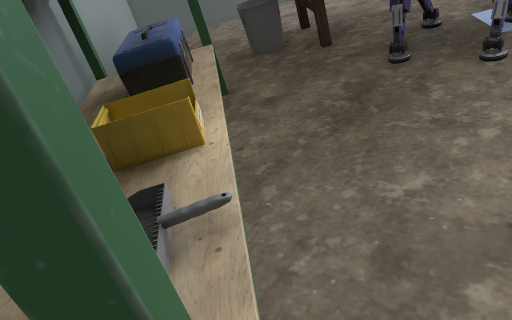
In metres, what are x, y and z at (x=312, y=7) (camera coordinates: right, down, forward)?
(0.296, -0.800, 2.192)

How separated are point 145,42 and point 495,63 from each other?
1219mm

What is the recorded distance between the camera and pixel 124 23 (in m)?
2.969

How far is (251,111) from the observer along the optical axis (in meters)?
1.727

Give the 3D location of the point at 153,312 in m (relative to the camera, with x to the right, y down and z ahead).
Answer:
(-0.045, 0.067, 0.183)

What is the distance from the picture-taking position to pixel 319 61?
2.014 m

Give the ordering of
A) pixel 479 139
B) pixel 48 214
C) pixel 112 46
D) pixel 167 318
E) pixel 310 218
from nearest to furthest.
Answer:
pixel 48 214 → pixel 167 318 → pixel 310 218 → pixel 479 139 → pixel 112 46

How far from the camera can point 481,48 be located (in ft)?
5.363

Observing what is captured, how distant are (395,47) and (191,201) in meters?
1.272

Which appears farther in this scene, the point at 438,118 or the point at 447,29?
the point at 447,29

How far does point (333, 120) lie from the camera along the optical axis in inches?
57.63

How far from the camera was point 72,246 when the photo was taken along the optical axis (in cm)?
15.3

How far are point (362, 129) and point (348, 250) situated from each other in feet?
1.781

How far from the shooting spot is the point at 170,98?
3.560 feet

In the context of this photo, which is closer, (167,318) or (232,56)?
(167,318)

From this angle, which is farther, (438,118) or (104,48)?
(104,48)

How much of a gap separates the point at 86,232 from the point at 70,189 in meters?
0.018

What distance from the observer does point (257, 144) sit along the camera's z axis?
1.467 meters

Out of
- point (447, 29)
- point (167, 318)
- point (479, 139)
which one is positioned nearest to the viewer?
point (167, 318)

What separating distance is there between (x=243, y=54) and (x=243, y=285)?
205.3cm

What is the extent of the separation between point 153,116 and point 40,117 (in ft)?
2.730

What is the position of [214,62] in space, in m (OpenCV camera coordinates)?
(-0.158, -0.371, 1.590)

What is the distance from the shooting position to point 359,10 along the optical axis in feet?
8.535
